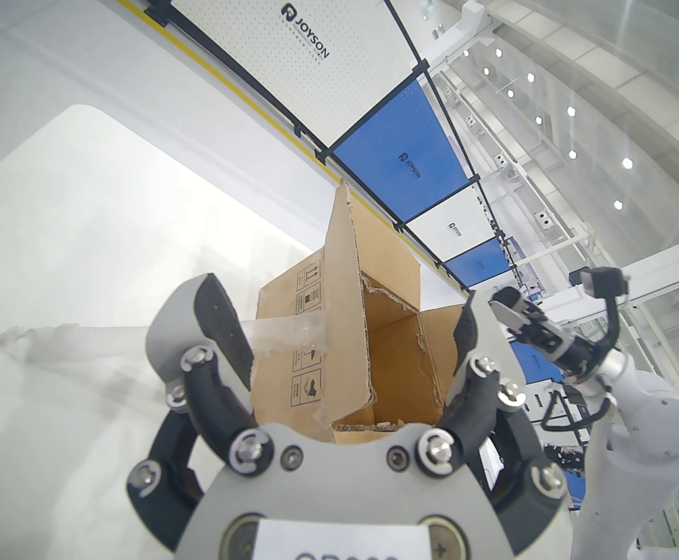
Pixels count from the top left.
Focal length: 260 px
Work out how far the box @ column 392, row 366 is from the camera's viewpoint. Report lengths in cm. About 55.1 centimetres from the camera.
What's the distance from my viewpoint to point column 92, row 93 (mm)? I'd say 993 millimetres.
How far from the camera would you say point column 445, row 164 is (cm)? Point column 445, row 164 sits about 254.0 centimetres away.
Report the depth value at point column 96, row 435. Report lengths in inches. Approximately 8.8 inches.
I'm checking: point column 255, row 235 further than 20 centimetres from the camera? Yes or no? Yes.
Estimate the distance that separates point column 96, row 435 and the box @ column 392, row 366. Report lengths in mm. It's about 476 millimetres.
